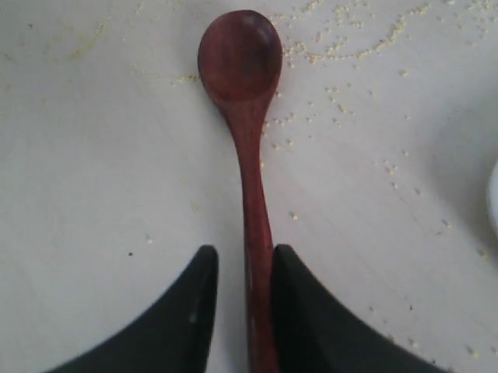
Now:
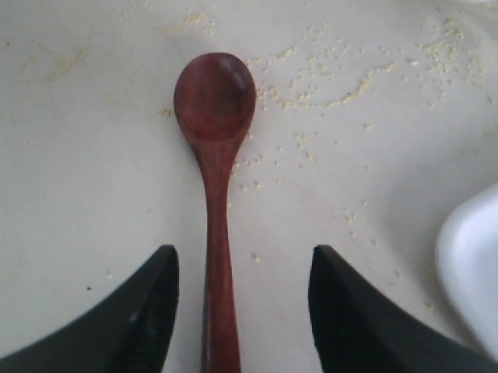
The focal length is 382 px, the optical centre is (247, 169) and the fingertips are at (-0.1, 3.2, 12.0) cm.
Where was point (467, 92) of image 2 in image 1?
out of view
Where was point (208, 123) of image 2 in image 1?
[235, 84]
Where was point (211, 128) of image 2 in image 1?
[237, 89]
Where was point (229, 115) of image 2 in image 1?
[255, 74]
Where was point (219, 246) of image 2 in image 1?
[256, 205]
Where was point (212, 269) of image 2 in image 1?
[250, 227]
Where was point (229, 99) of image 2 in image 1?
[254, 57]
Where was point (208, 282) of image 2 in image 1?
[247, 241]
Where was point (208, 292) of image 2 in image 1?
[247, 251]
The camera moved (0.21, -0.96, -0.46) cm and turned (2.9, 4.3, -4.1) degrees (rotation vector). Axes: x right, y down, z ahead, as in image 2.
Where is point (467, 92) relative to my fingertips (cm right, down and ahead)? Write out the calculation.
Same point in image 1: out of view, so can't triangulate
Estimated depth ~ 20.7 cm
Right of the camera = (x - centre x) * depth / focal length = (467 - 247) * 20.7 / 382 = 11.9 cm
Down from the camera = (y - centre y) * depth / focal length = (92 - 169) * 20.7 / 382 = -4.2 cm
Offset = (right, down, depth) - fingertips = (11.9, -4.2, 20.7) - (-0.1, 3.2, 12.0) = (12.0, -7.4, 8.7) cm
Is that point where the fingertips would close? no
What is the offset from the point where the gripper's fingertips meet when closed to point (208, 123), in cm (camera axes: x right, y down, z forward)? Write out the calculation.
Same point in image 1: (235, 84)
Lens distortion: small
Without the rotation = (235, 84) rotated by (-2.9, -4.3, 4.1) degrees = (212, 102)
Parallax in y = 102 - 123 = -21 px
Pixels from centre = 102 - 169 = -67 px
Depth = (focal length * move down - pixels from centre * move ahead) / parallax = (382 * (-0.96) - (-67) * (-0.46)) / (-21) = (-366.72 - 30.82) / (-21) = -397.54 / (-21) = 18.9 cm
Right of the camera = (x - centre x) * depth / focal length = (208 - 247) * 18.9 / 382 = -1.9 cm
Down from the camera = (y - centre y) * depth / focal length = (123 - 169) * 18.9 / 382 = -2.3 cm
Offset = (right, down, depth) - fingertips = (-1.9, -2.3, 18.9) - (-0.1, 3.2, 12.0) = (-1.8, -5.5, 6.9) cm
Is that point where the fingertips would close? no
